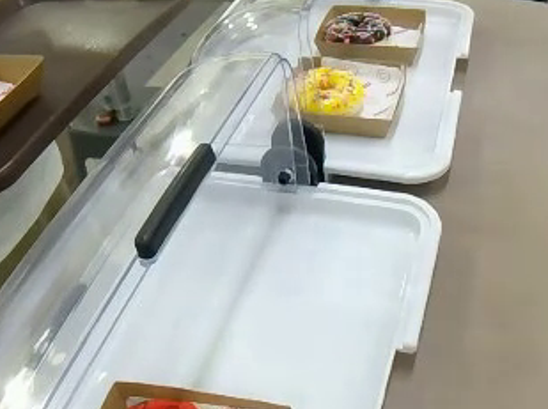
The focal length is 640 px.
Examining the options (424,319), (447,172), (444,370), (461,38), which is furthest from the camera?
(461,38)

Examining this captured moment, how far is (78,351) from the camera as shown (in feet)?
1.029

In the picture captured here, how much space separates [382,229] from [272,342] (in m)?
0.162

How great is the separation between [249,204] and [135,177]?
243 millimetres

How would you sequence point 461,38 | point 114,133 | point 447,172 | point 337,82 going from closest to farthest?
point 447,172, point 337,82, point 461,38, point 114,133

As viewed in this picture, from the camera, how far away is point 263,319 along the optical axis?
1.757ft

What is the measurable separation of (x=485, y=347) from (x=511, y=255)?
0.374 feet

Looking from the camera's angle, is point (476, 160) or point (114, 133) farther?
point (114, 133)

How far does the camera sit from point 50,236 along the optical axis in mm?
389

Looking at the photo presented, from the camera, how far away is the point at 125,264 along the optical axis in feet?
1.143

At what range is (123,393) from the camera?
46.5 centimetres

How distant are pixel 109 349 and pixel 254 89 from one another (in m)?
0.247

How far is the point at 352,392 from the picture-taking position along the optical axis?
0.475m

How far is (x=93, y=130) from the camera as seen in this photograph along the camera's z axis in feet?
5.689

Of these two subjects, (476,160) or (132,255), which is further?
(476,160)

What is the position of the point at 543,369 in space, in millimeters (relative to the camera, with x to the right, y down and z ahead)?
(219, 129, 478)

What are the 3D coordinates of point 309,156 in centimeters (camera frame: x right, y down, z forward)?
(3.4, -4.6, 61.4)

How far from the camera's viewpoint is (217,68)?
509 mm

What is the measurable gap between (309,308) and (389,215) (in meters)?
0.129

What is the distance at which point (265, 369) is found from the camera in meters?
0.497

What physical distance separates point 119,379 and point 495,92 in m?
0.579

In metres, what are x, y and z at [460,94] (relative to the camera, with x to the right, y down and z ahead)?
(0.218, -0.134, 0.736)

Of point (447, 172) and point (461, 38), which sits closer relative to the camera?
point (447, 172)
